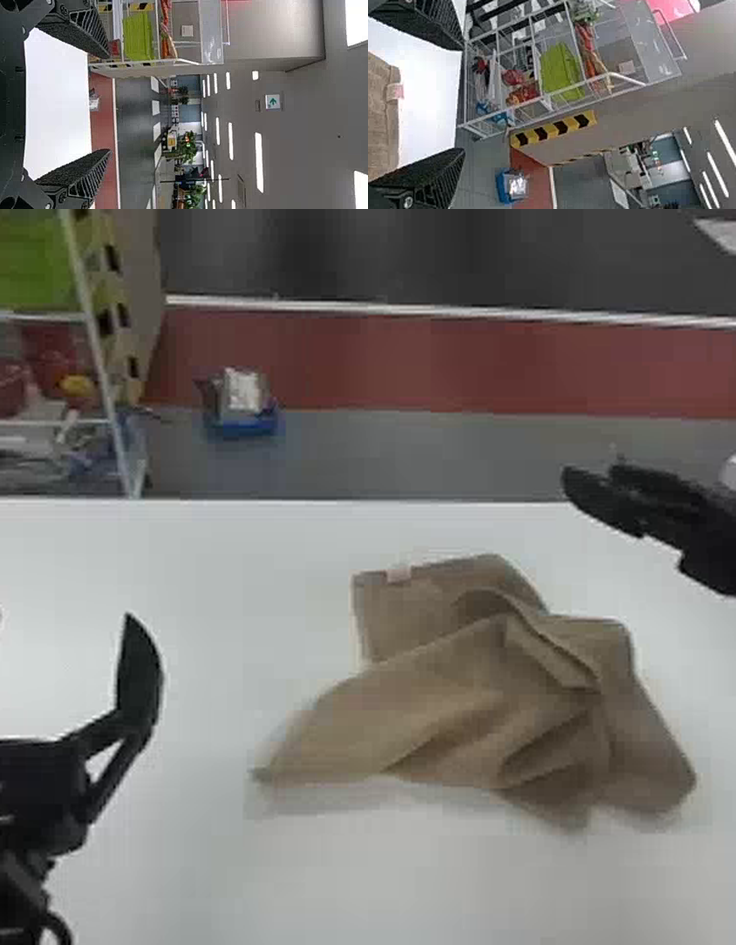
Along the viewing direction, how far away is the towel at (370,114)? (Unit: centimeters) 38 cm
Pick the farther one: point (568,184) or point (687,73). Point (568,184)
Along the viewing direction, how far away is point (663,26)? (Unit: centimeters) 218 cm
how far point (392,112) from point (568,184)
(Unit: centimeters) 335 cm
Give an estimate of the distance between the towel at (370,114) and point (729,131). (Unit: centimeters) 622 cm
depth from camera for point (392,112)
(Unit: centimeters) 41 cm
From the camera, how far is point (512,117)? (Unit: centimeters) 171 cm
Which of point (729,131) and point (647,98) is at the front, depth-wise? Point (647,98)
